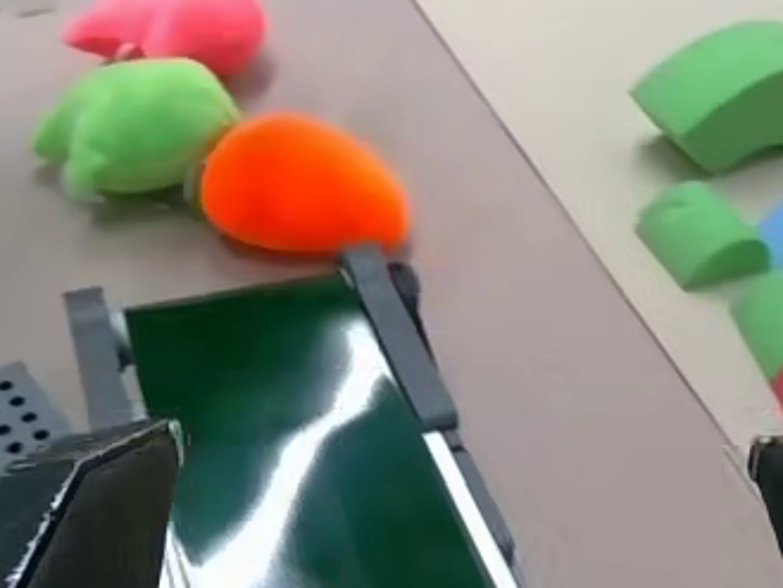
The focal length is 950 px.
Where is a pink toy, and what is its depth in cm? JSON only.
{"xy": [167, 15], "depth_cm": 50.9}
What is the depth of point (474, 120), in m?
0.550
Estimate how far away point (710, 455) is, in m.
0.390
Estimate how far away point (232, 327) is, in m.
0.333
